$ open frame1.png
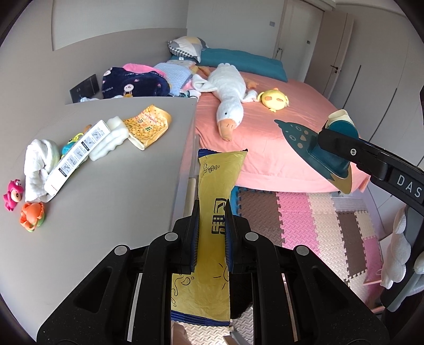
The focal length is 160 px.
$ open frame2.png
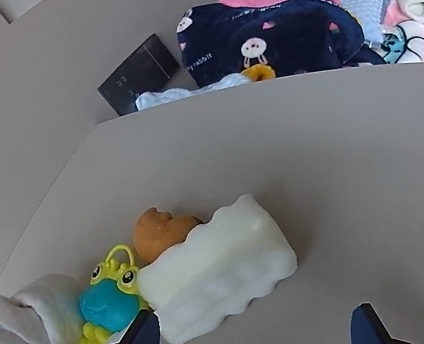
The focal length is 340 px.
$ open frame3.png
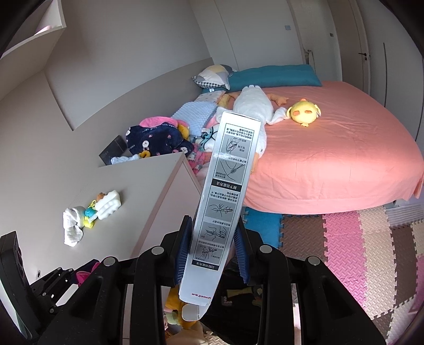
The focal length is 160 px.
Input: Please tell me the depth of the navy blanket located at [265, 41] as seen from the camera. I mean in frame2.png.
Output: 46.4 cm
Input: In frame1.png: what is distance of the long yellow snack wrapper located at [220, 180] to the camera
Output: 12.0 cm
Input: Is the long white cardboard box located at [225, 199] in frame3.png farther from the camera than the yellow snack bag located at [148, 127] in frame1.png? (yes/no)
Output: no
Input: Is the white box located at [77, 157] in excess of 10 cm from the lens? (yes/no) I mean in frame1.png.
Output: yes
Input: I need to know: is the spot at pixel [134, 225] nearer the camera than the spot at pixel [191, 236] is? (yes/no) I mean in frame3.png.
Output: no
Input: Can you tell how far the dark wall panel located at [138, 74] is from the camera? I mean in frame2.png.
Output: 56.3 cm
